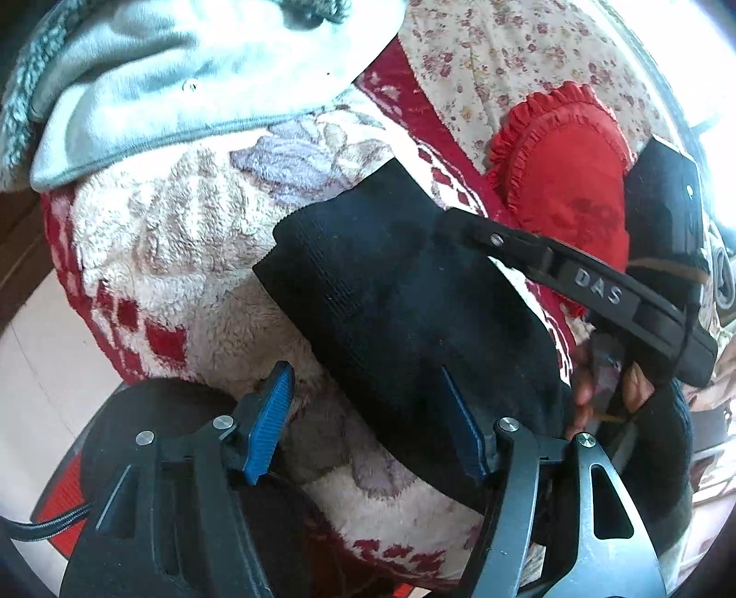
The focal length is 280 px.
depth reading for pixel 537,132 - 31.7 centimetres.
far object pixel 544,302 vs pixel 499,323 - Pixel 544,302.
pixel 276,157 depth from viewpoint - 15.6 centimetres.
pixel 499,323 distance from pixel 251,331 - 14.6 centimetres.
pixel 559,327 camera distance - 32.2 centimetres.
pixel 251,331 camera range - 12.9 centimetres.
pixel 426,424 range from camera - 11.8 centimetres.
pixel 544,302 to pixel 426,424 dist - 28.0 centimetres.
